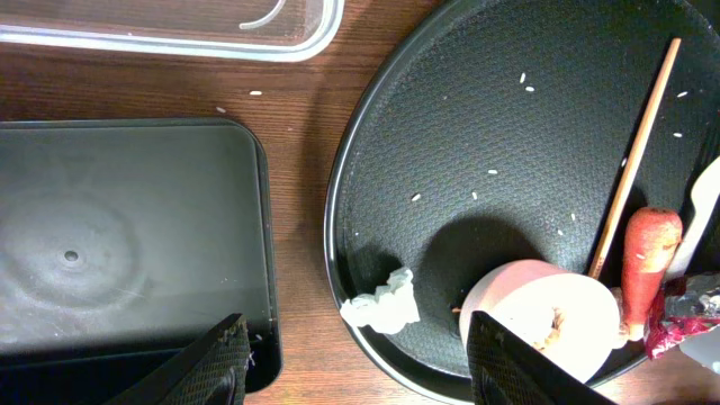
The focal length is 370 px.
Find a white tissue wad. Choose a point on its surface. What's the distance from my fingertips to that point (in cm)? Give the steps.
Where the fingertips would meet: at (357, 332), depth ≈ 9.5 cm
White tissue wad: at (386, 309), depth ≈ 25.8 cm
Ahead = object depth - fingertip depth = 25.8 - 9.5 = 16.3 cm
Right of the fingertips ≈ 1.9 cm
Down from the fingertips ≈ 4.1 cm
Distance = √(ahead² + right² + down²) = √(16.3² + 1.9² + 4.1²) = 16.9 cm
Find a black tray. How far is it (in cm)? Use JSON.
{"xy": [448, 122], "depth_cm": 24.7}
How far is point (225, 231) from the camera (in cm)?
25.0
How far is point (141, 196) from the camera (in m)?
0.234
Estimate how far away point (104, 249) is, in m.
0.241
